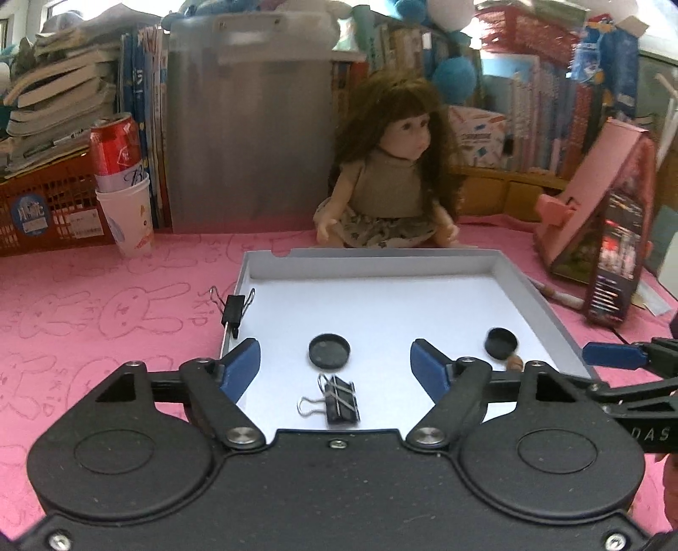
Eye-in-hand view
From where the picture was taken, point (260,70) is about 357 millimetres away.
A string stretched from point (482,185) to point (260,70) would measure 391 millimetres.
From the viewpoint of this photo, point (151,35) is 273 millimetres away.
The camera is separated from point (590,315) by 294 millimetres.
